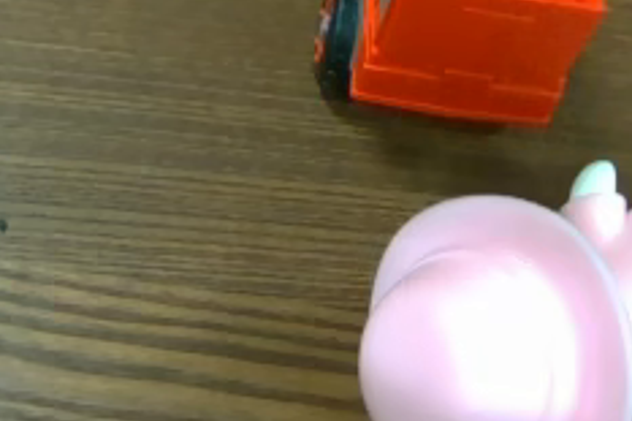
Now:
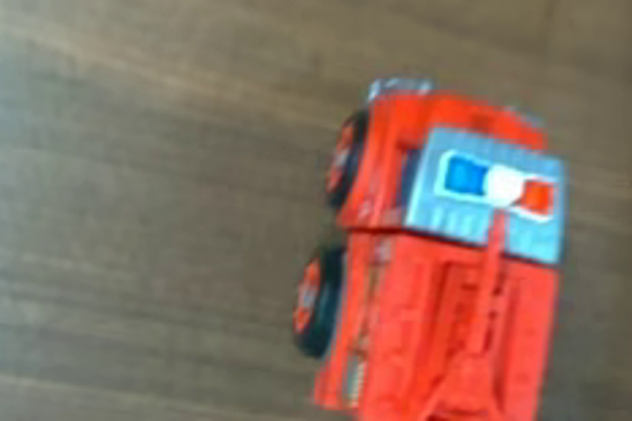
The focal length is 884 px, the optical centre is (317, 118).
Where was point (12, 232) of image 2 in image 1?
out of view
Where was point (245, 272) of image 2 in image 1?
[253, 49]
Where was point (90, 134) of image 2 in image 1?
out of view
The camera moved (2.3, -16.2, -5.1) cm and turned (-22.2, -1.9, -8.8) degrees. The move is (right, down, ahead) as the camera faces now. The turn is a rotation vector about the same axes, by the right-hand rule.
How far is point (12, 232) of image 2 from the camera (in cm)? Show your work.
Same point in image 1: out of view, so can't triangulate
Depth by eye ≈ 26.5 cm
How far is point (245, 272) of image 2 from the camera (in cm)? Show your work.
Same point in image 1: (253, 49)
Lens distortion: small
Corrected for the turn = (253, 49) rotated by (22.2, 1.9, 8.8) degrees = (318, -332)
Shift in y = -332 − 272 = -604 px
Pixels from centre = -332 − 118 = -450 px
Depth = (focal length × move down − pixels from centre × move ahead) / shift = (884 × (-16.2) − (-450) × (-5.1)) / (-604) = (-14320.8 − 2295) / (-604) = -16615.8 / (-604) = 27.5 cm
